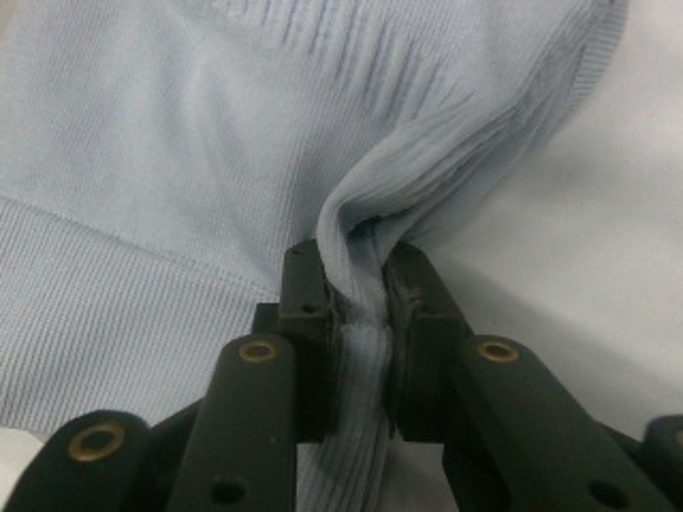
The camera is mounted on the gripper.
The spot at (346, 365) vs the spot at (114, 103), which is nearer the lens?
=> spot at (346, 365)
Does the camera see the spot at (340, 146) from a shorter distance than the spot at (489, 338)? True or false?
=> false
Is the separation between the spot at (92, 30) and the camera under 7 centimetres? True or false?
=> false
depth of the spot at (538, 308)
(in cm) Just the number.
=> 11.0
What's the camera depth reading for the spot at (380, 139)? (in cm) Just the number.
=> 11.3
